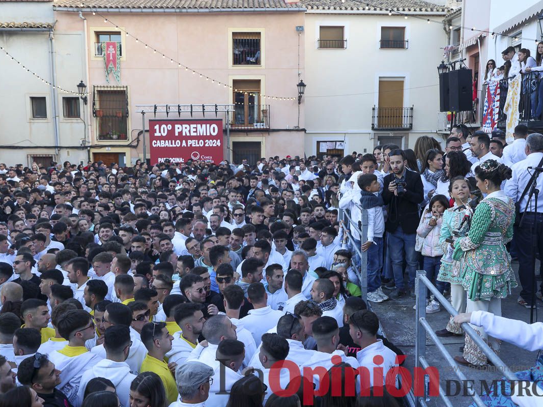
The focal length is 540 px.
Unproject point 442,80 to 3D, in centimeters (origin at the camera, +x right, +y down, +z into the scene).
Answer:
(410, -296, 1292)

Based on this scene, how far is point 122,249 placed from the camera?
6231 mm

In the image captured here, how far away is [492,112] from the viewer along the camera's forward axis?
38.9ft

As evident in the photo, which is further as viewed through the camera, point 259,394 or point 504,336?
point 259,394

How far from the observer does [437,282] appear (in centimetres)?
574

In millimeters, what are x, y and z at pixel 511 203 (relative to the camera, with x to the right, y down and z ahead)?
(1786, -2, 4016)

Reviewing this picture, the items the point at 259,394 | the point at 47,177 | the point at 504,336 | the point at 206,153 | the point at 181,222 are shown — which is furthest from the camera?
the point at 206,153

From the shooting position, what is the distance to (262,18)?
21358 mm

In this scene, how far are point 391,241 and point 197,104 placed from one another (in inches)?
670

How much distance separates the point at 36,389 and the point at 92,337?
0.70 meters

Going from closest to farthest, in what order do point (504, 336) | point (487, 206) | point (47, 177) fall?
point (504, 336)
point (487, 206)
point (47, 177)

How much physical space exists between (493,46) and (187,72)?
12.2 metres

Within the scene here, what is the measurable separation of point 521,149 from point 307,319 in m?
4.18

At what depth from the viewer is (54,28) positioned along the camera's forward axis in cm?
2090

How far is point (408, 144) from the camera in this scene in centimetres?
2285

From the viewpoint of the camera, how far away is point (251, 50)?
21.8 meters

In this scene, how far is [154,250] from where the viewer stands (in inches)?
270

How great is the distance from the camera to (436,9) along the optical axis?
22.0 metres

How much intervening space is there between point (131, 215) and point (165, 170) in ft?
27.0

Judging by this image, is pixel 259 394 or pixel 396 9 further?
pixel 396 9

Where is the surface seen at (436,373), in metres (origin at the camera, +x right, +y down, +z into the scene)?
(1.09, 1.12, 3.56)

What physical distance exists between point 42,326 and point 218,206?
420 cm

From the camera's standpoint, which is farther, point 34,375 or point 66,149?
point 66,149
